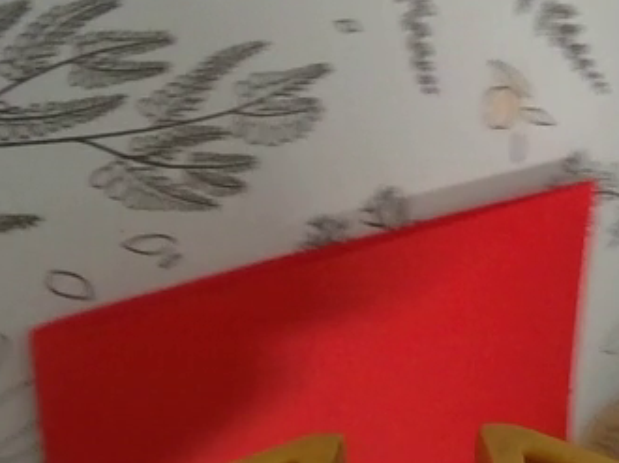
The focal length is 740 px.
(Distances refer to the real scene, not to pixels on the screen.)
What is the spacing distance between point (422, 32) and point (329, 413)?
0.194 feet

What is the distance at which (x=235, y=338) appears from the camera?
0.102m

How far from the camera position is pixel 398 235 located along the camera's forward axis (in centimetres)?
11.4

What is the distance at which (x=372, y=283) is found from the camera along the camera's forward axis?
11.2cm

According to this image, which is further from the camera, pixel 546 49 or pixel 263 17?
pixel 546 49

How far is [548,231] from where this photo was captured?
0.132 meters

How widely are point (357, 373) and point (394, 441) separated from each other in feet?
0.054

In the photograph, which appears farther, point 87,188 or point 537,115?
point 537,115

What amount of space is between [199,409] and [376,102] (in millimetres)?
49

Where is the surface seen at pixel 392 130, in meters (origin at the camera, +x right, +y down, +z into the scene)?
(0.013, -0.015, 0.110)

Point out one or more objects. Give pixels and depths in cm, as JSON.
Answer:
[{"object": "red paper", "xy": [366, 321], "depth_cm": 11.3}]

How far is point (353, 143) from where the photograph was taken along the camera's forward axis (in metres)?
0.106

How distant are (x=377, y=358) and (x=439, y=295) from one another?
0.015 metres

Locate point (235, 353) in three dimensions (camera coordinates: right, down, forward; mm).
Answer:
(-10, 16, 103)

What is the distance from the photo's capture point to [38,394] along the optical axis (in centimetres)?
9.1

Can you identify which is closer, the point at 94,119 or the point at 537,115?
the point at 94,119

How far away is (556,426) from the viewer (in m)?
0.147

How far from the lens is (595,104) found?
0.438 feet
